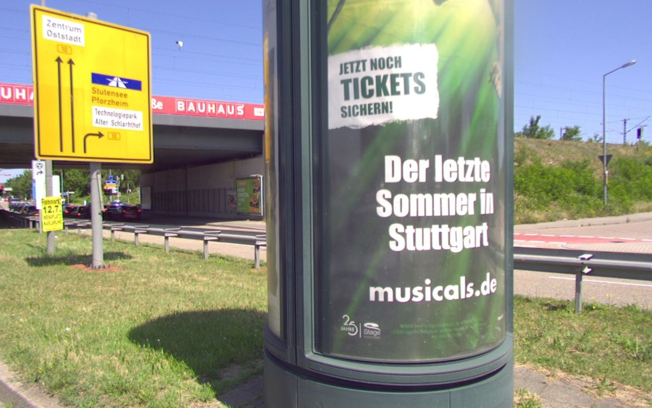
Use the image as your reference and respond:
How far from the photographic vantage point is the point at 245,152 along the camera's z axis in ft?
105

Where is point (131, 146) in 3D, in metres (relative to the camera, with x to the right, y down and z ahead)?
(-4.49, -1.28, 10.21)

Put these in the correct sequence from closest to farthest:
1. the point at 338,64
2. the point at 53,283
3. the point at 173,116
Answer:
the point at 338,64, the point at 53,283, the point at 173,116

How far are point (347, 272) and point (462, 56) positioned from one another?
822cm

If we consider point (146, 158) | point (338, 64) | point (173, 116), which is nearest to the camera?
point (338, 64)

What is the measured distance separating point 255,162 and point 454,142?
31026 millimetres

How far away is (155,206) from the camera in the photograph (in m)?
49.8

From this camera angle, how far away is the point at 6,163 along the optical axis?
122 feet

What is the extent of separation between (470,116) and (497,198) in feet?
1.38

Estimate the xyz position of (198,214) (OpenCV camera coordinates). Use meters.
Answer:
(-11.61, 0.92, 40.67)

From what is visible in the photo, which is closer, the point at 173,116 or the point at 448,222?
the point at 448,222

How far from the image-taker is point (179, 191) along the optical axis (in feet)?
145

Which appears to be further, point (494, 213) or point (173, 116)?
point (173, 116)

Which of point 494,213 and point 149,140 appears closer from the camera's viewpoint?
point 494,213

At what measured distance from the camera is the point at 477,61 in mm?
2175

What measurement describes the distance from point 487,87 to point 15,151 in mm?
33161

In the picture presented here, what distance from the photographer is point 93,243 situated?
1509 cm

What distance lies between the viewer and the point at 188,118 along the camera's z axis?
27.9 m

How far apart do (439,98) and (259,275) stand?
713 centimetres

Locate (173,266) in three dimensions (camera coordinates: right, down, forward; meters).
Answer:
(-3.46, 1.37, 10.09)

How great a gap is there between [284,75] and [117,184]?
79763mm

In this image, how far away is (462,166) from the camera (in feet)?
7.26

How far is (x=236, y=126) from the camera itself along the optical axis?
29.5m
